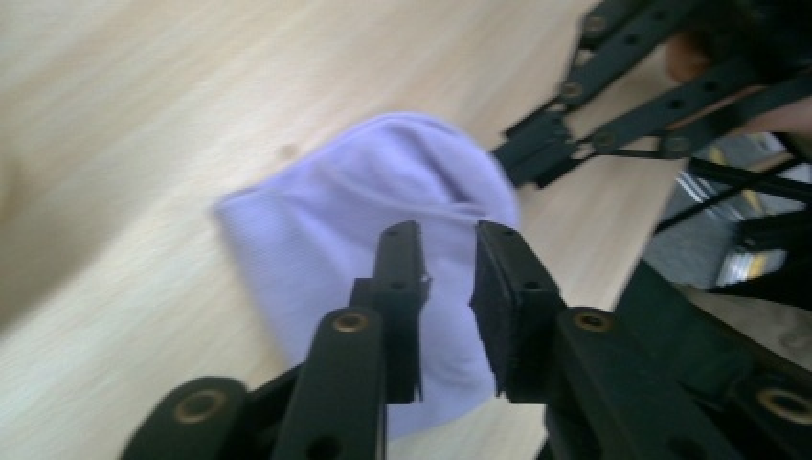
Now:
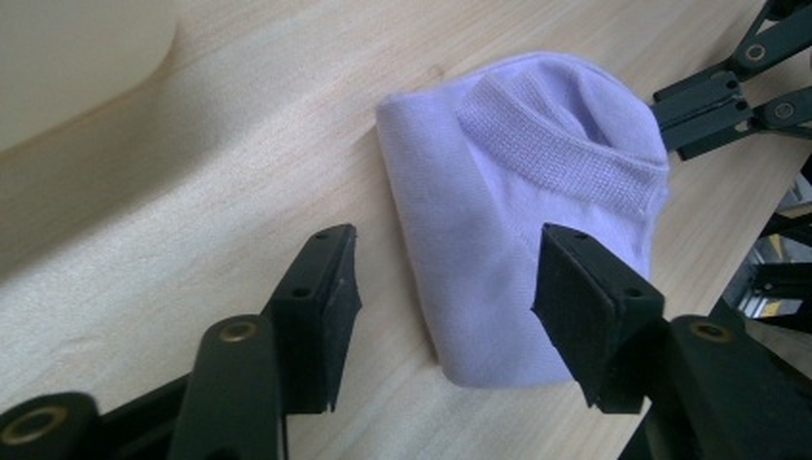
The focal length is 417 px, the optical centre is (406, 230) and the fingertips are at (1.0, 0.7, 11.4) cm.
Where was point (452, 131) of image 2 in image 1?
[278, 224]
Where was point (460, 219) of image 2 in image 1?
[304, 299]
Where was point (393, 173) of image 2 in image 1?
[242, 265]
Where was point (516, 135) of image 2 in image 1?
[352, 209]
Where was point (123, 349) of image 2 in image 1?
out of view
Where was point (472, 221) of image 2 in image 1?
[317, 299]
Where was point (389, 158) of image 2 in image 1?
[236, 252]
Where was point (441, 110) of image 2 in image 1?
[266, 207]
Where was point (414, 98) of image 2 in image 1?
[237, 202]
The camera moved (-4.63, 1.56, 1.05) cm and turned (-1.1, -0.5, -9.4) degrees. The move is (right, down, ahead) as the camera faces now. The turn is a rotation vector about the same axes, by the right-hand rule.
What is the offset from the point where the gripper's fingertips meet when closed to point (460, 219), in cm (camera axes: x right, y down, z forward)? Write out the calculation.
Same point in image 1: (304, 299)
Lens distortion: small
Corrected for the turn = (304, 299) rotated by (1.1, 0.5, 9.4) degrees = (299, 274)
Parallax in x = 299 - 460 = -161 px
Pixels from centre = 299 - 406 = -107 px
Depth = (focal length * move right - pixels from centre * move ahead) / parallax = (417 * (-4.63) - (-107) * 1.05) / (-161) = (-1930.71 - (-112.35)) / (-161) = -1818.36 / (-161) = 11.3 cm
Right of the camera = (x - centre x) * depth / focal length = (460 - 406) * 11.3 / 417 = 1.5 cm
Down from the camera = (y - centre y) * depth / focal length = (219 - 230) * 11.3 / 417 = -0.3 cm
From the fingertips = (right, down, depth) - fingertips = (1.5, -0.3, 11.3) - (1.0, 0.7, 11.4) = (0.5, -1.0, -0.1) cm
Between the fingers? maybe
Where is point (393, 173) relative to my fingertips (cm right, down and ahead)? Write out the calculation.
Same point in image 1: (242, 265)
Lens distortion: small
Corrected for the turn = (242, 265) rotated by (1.1, 0.5, 9.4) degrees = (243, 230)
Parallax in x = 243 - 393 = -150 px
Pixels from centre = 243 - 406 = -163 px
Depth = (focal length * move right - pixels from centre * move ahead) / parallax = (417 * (-4.63) - (-163) * 1.05) / (-150) = (-1930.71 - (-171.15)) / (-150) = -1759.56 / (-150) = 11.7 cm
Right of the camera = (x - centre x) * depth / focal length = (393 - 406) * 11.7 / 417 = -0.4 cm
Down from the camera = (y - centre y) * depth / focal length = (173 - 230) * 11.7 / 417 = -1.6 cm
From the fingertips = (right, down, depth) - fingertips = (-0.4, -1.6, 11.7) - (1.0, 0.7, 11.4) = (-1.4, -2.3, 0.3) cm
Between the fingers? no
